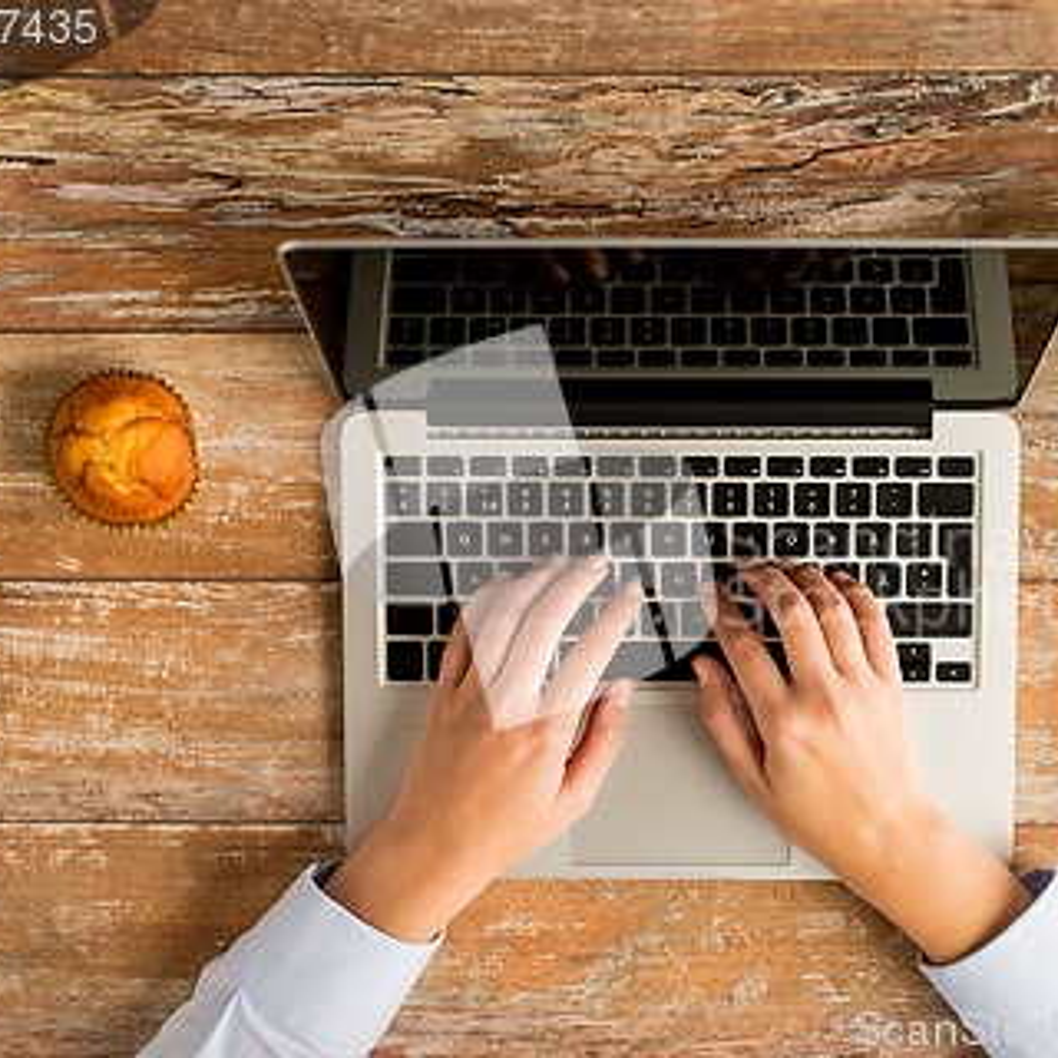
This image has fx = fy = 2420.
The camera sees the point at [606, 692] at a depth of 109.2 cm.
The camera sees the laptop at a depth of 108.5 cm.
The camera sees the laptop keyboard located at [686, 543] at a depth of 108.5 cm.
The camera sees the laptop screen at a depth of 101.7 cm.
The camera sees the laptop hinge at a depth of 104.3 cm.
